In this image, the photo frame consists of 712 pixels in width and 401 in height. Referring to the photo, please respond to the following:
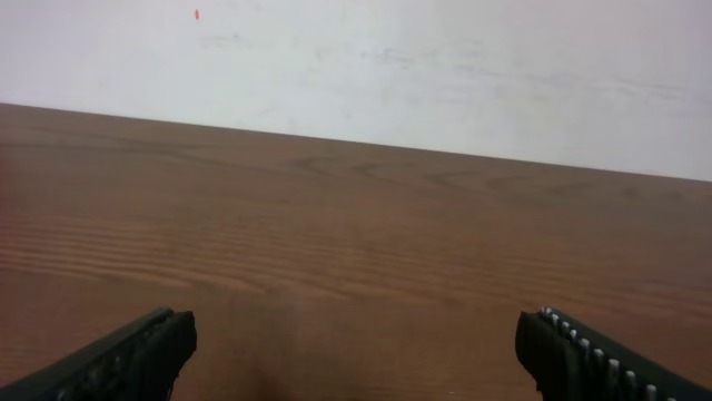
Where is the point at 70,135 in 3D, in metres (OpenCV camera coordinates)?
(-0.405, -0.092, 0.503)

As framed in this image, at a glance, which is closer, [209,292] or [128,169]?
[209,292]

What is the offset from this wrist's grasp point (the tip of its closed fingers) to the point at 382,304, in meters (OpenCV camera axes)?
(0.022, 0.058, 0.225)

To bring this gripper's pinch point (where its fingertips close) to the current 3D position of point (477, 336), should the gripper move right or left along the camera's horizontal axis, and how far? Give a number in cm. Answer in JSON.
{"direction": "right", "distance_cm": 10.2}

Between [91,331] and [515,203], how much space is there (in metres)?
0.491

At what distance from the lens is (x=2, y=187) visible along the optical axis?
1.274 ft

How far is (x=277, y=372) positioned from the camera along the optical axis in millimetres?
256

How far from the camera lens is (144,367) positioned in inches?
2.85

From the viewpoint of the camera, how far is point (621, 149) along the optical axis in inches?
24.78

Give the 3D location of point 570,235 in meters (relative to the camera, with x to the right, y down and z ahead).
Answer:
(0.269, 0.044, 0.456)

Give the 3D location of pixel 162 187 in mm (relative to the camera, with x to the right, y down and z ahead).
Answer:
(-232, -16, 426)

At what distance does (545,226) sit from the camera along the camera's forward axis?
466 millimetres

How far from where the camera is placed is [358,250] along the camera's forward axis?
37.9 cm

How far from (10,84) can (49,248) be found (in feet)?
1.303

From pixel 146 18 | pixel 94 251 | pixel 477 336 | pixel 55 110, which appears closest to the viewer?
pixel 477 336

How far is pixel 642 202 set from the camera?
22.27 inches

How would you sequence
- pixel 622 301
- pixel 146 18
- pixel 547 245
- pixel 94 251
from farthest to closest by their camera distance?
pixel 146 18
pixel 547 245
pixel 622 301
pixel 94 251

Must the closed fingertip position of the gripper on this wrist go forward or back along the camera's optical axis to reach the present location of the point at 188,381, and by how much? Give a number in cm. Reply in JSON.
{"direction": "forward", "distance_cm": 14.6}

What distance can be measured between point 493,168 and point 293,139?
330 mm

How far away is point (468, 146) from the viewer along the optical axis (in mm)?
616

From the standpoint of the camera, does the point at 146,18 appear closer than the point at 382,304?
No

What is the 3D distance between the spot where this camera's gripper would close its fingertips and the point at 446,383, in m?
0.208

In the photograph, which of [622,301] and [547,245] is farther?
[547,245]

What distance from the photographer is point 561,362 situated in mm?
75

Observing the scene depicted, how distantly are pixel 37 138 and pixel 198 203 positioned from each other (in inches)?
10.86

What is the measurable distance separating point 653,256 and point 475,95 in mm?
323

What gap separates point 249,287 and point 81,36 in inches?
18.69
